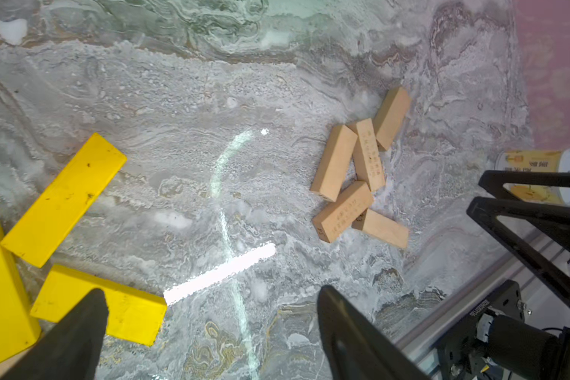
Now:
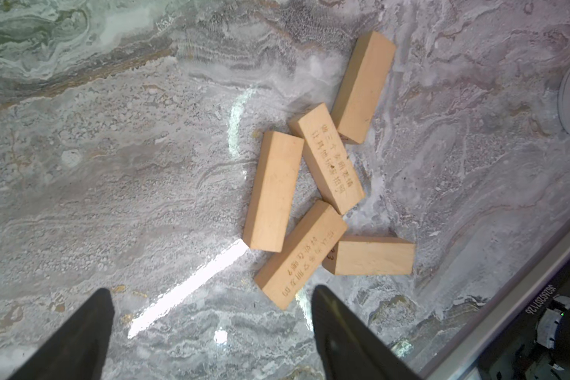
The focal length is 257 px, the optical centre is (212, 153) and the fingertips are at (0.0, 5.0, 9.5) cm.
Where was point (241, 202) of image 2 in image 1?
[313, 165]
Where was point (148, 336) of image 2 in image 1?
[246, 235]
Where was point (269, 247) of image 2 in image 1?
[329, 196]
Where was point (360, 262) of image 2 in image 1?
[378, 228]
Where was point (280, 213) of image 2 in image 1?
[339, 177]
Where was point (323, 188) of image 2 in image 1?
[361, 171]
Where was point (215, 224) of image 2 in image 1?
[296, 174]
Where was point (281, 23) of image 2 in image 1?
[351, 67]
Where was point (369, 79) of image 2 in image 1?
[395, 114]
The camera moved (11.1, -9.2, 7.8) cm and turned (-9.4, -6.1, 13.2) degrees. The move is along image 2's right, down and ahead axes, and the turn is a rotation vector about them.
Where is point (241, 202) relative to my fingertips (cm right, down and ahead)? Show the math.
Match in image 1: (313, 165)
Lens distortion: small
With the camera's turn undone = (313, 165) rotated by (9.4, 6.1, -13.2) degrees = (343, 94)
Disparity in y = 94 - 202 = -108 px
Pixels from centre = 94 - 153 = -59 px
Depth = (focal length · move down - pixels from centre · move ahead) / disparity = (257 · (-9.2) - (-59) · 7.8) / (-108) = (-2364.4 - (-460.2)) / (-108) = -1904.2 / (-108) = 17.6 cm
Right of the camera ≈ 1.9 cm
Down from the camera ≈ 3.1 cm
Offset = (right, down, depth) - fingertips = (1.9, 3.1, 17.6) - (0.0, 5.0, 9.5) = (1.9, -1.9, 8.1) cm
Between the fingers? no
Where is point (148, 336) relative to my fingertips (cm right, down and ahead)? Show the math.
Match in image 1: (246, 235)
Lens distortion: small
With the camera's turn undone = (246, 235) rotated by (9.4, 6.1, -13.2) degrees = (285, 179)
Disparity in y = 179 - 336 = -157 px
Pixels from centre = 179 - 153 = 26 px
Depth = (focal length · move down - pixels from centre · move ahead) / disparity = (257 · (-9.2) - 26 · 7.8) / (-157) = (-2364.4 - 202.8) / (-157) = -2567.2 / (-157) = 16.4 cm
Right of the camera ≈ -4.1 cm
Down from the camera ≈ 11.0 cm
Offset = (right, down, depth) - fingertips = (-4.1, 11.0, 16.4) - (0.0, 5.0, 9.5) = (-4.1, 6.0, 6.9) cm
Between the fingers? no
